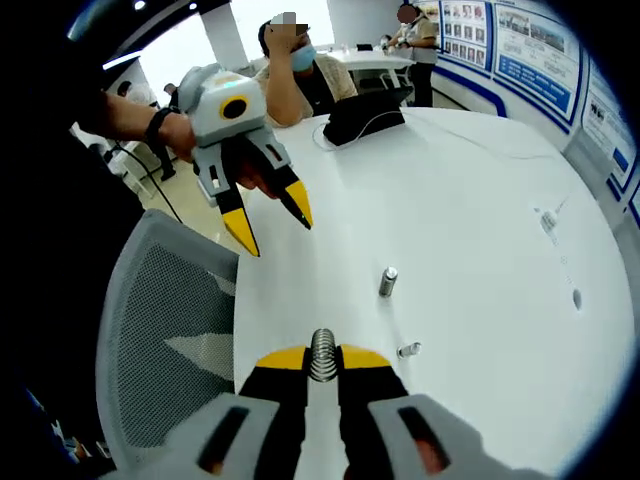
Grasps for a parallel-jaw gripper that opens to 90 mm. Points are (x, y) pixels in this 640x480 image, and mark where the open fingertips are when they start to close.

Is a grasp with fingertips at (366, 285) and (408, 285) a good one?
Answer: Yes

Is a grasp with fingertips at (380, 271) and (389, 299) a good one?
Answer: Yes

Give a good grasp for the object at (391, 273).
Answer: [[372, 279], [402, 288]]

